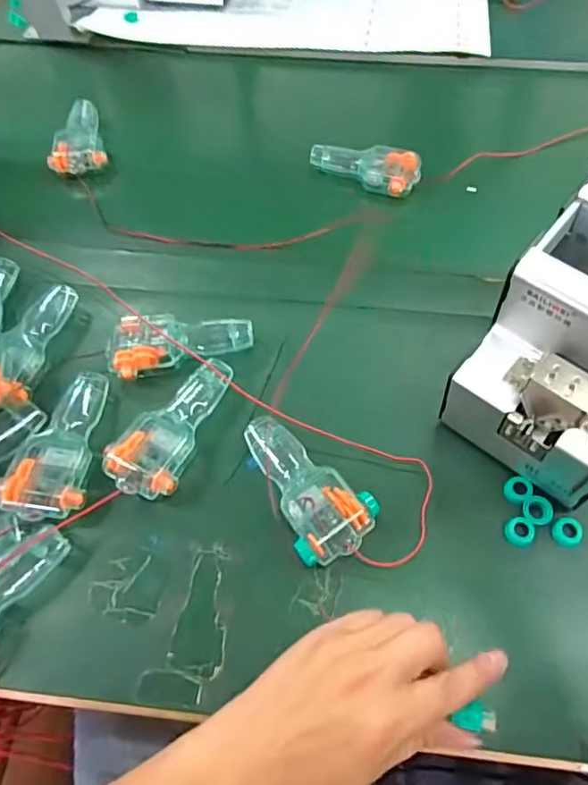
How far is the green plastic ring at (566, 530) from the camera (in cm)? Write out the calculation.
Edges: (550, 532), (583, 532)
True size ≈ 2.5 cm
Size in the image = 583 - 550 = 33 px
Focal length ≈ 540 px
Depth = focal length · true size / size in the image = 540 · 2.5 / 33 = 40.9 cm
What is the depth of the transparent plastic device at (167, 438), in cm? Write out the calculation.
Edges: (117, 489), (233, 373)
True size ≈ 13.3 cm
Size in the image = √((233 - 117)² + (489 - 373)²) = 164 px
Depth = focal length · true size / size in the image = 540 · 13.3 / 164 = 43.8 cm
